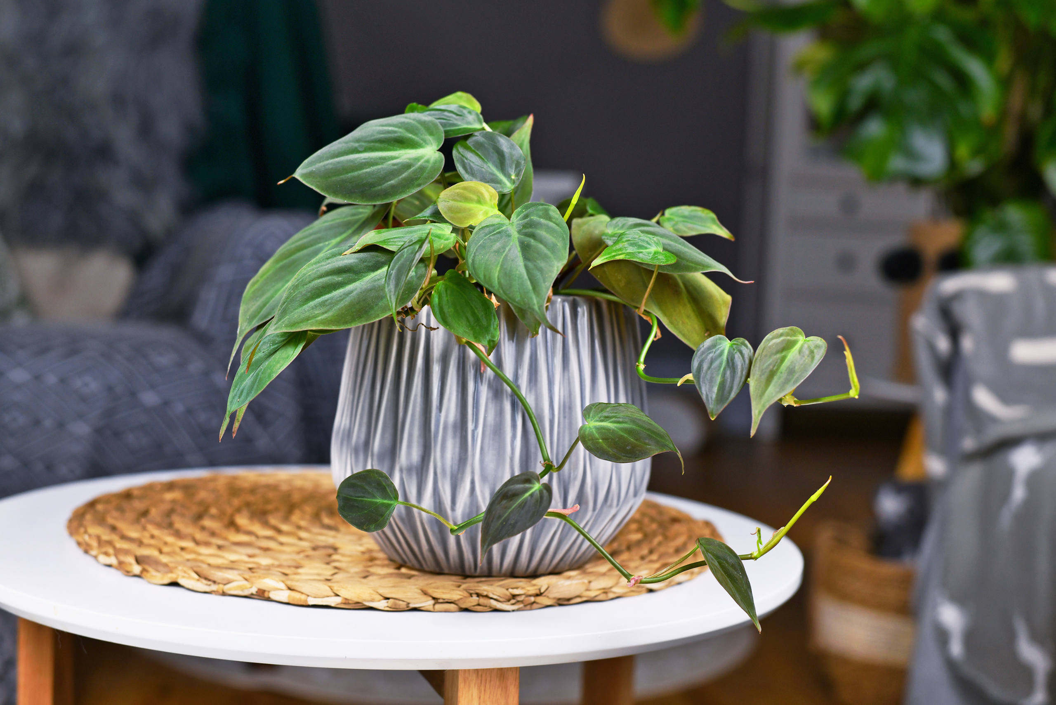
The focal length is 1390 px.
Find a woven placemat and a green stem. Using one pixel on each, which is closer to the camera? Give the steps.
Woven placemat: pixel (336, 551), depth ≈ 90.2 cm
Green stem: pixel (519, 399), depth ≈ 77.8 cm
Comparison: 77.8 < 90.2
Answer: green stem
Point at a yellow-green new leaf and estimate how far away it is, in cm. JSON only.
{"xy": [781, 367], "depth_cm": 73.3}
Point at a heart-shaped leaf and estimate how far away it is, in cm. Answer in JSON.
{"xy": [296, 259], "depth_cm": 82.1}
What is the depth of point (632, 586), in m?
0.825
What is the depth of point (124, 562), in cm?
82.5
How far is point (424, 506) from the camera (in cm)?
80.3
